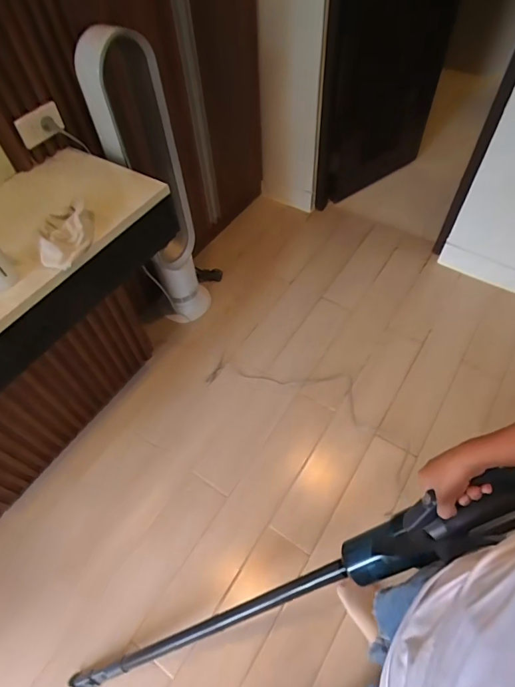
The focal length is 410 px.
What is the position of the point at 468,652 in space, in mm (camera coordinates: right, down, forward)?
(137, 201, 265)

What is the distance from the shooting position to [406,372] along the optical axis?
1528 mm

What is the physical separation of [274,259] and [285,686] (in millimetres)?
1493

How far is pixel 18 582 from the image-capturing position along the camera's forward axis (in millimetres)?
1148

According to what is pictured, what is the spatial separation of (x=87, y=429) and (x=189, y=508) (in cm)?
45.3

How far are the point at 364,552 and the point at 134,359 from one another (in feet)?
3.676

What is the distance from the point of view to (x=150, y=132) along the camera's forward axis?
1224 millimetres

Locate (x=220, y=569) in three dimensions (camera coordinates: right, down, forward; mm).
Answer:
(-115, 705, 1271)

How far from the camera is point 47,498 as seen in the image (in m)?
1.255

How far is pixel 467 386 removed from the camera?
60.44 inches

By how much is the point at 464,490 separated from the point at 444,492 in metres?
0.028

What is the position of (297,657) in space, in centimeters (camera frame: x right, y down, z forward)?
(10.1, 80.2, 104.2)

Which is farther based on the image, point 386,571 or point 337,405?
point 337,405

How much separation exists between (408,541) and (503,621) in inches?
17.52

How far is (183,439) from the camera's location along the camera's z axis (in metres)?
1.390

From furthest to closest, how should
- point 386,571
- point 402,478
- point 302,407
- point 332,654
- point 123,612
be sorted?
point 302,407
point 402,478
point 123,612
point 332,654
point 386,571

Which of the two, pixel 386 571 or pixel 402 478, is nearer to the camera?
pixel 386 571

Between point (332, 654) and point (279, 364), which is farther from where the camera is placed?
point (279, 364)

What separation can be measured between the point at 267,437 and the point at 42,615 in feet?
2.663

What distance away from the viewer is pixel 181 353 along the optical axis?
158.4 cm

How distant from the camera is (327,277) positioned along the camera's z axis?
6.506ft

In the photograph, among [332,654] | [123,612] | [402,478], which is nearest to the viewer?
[332,654]

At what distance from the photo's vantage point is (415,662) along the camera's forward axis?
0.338m
